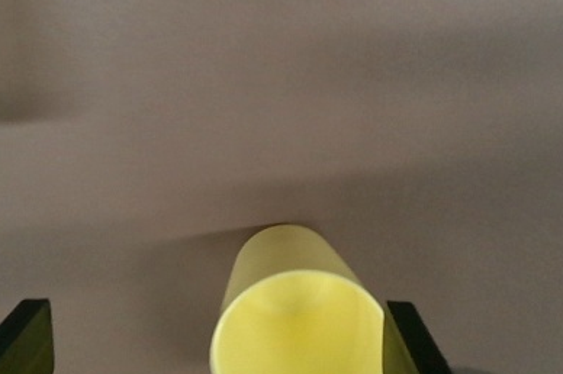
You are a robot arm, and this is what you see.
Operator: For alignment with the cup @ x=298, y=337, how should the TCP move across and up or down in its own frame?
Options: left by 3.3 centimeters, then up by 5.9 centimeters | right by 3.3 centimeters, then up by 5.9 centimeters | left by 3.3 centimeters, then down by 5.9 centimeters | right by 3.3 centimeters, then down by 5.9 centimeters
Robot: right by 3.3 centimeters, then down by 5.9 centimeters
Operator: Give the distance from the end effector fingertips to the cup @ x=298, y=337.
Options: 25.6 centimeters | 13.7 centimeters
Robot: 13.7 centimeters
